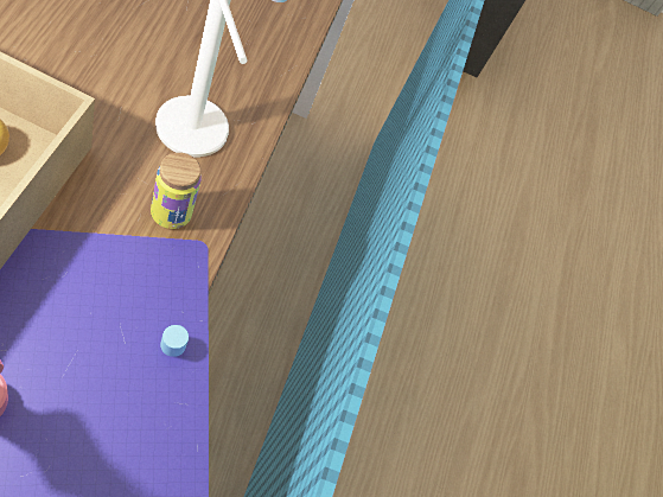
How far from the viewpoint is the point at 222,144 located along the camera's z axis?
1.397 m

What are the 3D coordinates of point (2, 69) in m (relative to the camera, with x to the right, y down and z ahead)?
(-0.469, -0.256, 1.249)

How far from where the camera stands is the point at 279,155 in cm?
246.4

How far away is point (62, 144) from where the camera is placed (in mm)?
1200

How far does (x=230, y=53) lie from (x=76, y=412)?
68.3 centimetres

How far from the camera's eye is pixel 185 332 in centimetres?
120.0

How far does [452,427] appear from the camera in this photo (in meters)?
2.193

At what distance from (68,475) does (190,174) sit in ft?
1.399

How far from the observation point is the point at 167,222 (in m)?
1.288

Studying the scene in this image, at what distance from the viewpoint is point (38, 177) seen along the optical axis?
1.173 m

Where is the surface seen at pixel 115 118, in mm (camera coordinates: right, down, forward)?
(-342, -207, 1380)

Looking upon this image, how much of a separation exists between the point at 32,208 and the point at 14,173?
0.100 meters

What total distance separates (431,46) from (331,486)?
1261 millimetres

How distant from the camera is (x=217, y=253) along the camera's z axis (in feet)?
4.300

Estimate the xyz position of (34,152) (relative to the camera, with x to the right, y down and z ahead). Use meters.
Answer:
(-0.443, -0.144, 1.307)

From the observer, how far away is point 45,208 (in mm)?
1268
